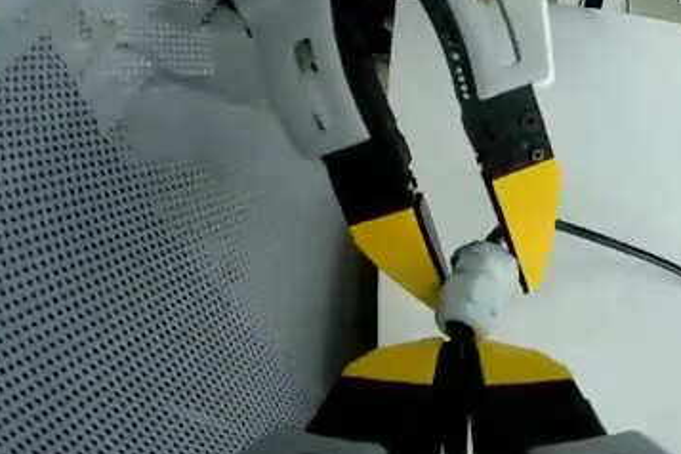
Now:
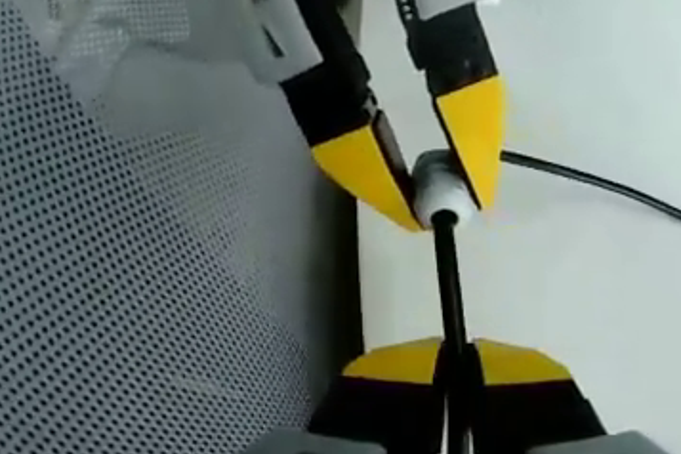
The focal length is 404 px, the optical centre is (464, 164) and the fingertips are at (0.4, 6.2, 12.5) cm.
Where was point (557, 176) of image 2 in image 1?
[585, 240]
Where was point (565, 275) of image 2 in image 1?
[590, 339]
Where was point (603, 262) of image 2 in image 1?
[626, 327]
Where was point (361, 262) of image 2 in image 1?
[381, 311]
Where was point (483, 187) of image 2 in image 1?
[532, 269]
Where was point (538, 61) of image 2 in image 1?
[568, 127]
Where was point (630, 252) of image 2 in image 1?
[652, 319]
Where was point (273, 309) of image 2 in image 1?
[285, 348]
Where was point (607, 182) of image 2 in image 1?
[632, 248]
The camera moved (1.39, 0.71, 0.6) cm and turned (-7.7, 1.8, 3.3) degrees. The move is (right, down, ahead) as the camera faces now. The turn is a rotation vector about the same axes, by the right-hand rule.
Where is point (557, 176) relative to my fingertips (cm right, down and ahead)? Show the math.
Match in image 1: (585, 240)
Lens distortion: too large to triangulate
Estimated depth ~ 26.6 cm
Right of the camera = (x - centre x) * depth / focal length = (557 - 464) * 26.6 / 404 = 6.1 cm
Down from the camera = (y - centre y) * depth / focal length = (176 - 164) * 26.6 / 404 = 0.8 cm
From the fingertips = (right, down, depth) - fingertips = (6.1, 0.8, 26.6) - (0.4, 6.2, 12.5) = (5.7, -5.4, 14.1) cm
If I closed now, would that point be between the fingertips? no
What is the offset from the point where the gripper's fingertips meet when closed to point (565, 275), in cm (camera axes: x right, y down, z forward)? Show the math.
Match in image 1: (590, 339)
Lens distortion: too large to triangulate
Estimated depth ~ 22.4 cm
Right of the camera ~ 5.9 cm
Down from the camera ~ 6.5 cm
From the fingertips = (right, down, depth) - fingertips = (5.9, 6.5, 22.4) - (0.4, 6.2, 12.5) = (5.5, 0.3, 9.9) cm
If I closed now, would that point be between the fingertips? no
